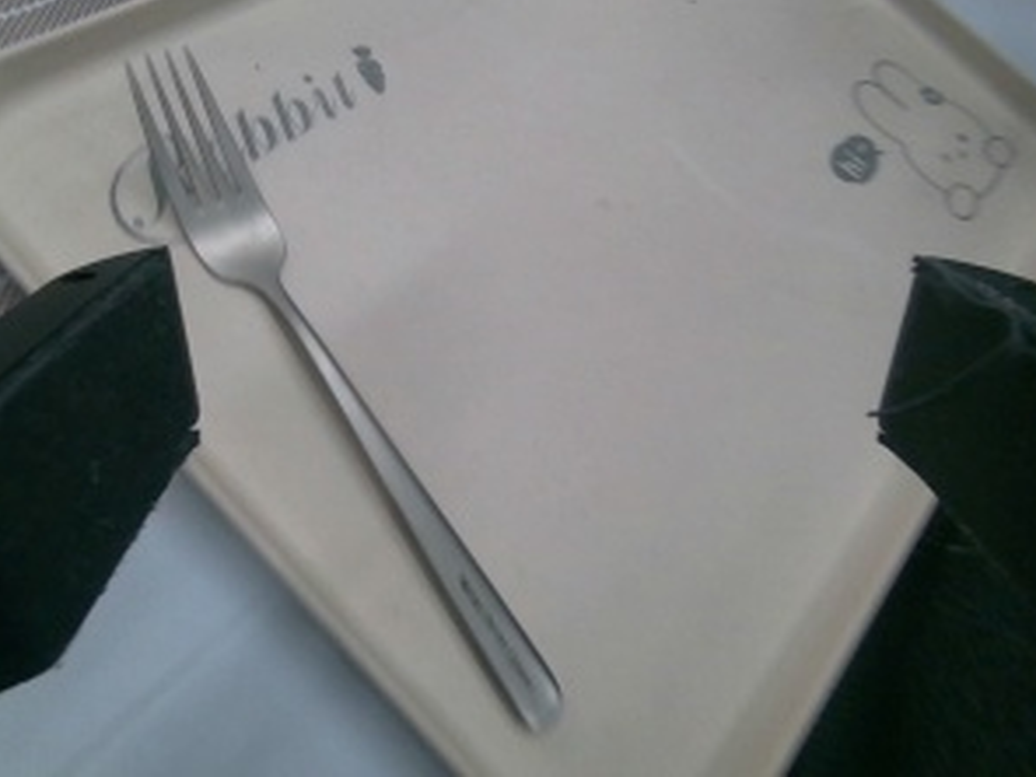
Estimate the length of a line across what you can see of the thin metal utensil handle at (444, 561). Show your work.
Actual size ≈ 13.0 cm
Edge pixels: (265, 291), (552, 722)
Size in the image = √((552 − 265)² + (722 − 291)²) = 518 px
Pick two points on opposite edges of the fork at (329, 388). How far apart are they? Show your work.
Actual size ≈ 20.7 cm
Edge pixels: (147, 73), (526, 727)
Size in the image = √((526 − 147)² + (727 − 73)²) = 756 px
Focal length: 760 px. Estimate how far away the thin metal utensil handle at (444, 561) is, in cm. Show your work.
Depth = focal length × actual size / size in the image = 760 × 13.0 / 518 = 19.1 cm
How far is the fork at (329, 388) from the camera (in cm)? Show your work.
Depth = focal length × actual size / size in the image = 760 × 20.7 / 756 = 20.8 cm
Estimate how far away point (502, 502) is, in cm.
19.7
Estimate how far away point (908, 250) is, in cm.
28.6
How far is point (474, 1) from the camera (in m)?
0.277
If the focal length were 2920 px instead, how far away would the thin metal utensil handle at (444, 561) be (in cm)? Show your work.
Depth = focal length × actual size / size in the image = 2920 × 13.0 / 518 = 73.3 cm
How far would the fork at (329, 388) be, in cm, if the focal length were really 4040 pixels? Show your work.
Depth = focal length × actual size / size in the image = 4040 × 20.7 / 756 = 110.6 cm
